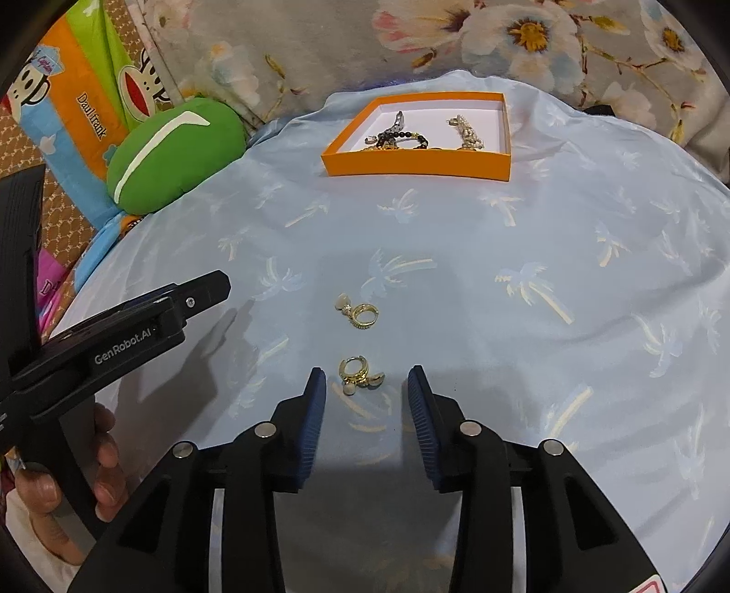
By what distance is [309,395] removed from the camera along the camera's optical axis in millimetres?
99

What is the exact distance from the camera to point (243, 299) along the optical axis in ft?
0.64

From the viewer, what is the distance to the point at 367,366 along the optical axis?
0.14 meters

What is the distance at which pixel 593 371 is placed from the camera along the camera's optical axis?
0.11 meters

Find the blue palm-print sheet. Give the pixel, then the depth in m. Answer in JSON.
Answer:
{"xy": [502, 255], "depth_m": 0.171}

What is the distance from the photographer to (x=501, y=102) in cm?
30.2

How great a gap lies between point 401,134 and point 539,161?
0.569ft

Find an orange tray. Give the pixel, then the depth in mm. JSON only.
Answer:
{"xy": [415, 166], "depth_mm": 259}

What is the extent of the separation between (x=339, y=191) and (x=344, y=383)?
0.688 feet

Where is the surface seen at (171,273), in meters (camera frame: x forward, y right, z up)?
(0.253, -0.212, 0.036)

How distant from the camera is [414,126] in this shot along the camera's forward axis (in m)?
0.34

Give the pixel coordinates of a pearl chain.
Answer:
(467, 132)

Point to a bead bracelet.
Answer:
(410, 135)

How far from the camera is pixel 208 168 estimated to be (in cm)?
46.4

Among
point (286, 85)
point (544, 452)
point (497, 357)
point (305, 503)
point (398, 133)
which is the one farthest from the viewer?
point (286, 85)

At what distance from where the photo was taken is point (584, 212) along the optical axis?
18.2cm

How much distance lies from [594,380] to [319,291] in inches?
6.73

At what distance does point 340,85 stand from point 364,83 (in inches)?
1.91

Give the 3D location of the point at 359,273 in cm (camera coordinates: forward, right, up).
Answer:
(18.6, -0.5, 2.2)

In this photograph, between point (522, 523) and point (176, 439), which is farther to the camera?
point (176, 439)

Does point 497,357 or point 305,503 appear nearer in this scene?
point 305,503
